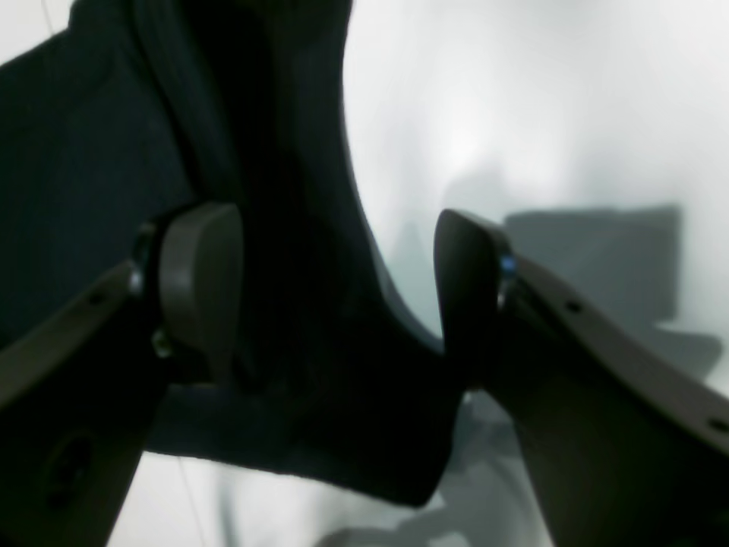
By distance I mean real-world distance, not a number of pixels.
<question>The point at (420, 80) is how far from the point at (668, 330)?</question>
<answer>The Euclidean distance from the point at (668, 330) to the point at (420, 80) measures 10.3 cm.</answer>
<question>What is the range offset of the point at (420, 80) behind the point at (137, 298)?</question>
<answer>Relative to the camera, the point at (420, 80) is deeper than the point at (137, 298) by 4.9 cm.</answer>
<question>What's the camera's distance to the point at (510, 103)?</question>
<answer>The point at (510, 103) sits 12.2 cm from the camera.</answer>
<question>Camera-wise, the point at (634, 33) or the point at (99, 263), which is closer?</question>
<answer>Between the point at (99, 263) and the point at (634, 33), the nearer to the camera turns out to be the point at (634, 33).</answer>
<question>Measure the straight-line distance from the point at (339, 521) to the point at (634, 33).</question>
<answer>The direct distance between the point at (339, 521) and the point at (634, 33) works out to 19.9 cm.</answer>
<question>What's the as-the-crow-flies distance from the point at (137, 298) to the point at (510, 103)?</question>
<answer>The Euclidean distance from the point at (137, 298) to the point at (510, 103) measures 11.0 cm.</answer>
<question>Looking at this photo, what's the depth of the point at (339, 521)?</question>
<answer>The depth of the point at (339, 521) is 17.9 cm.</answer>
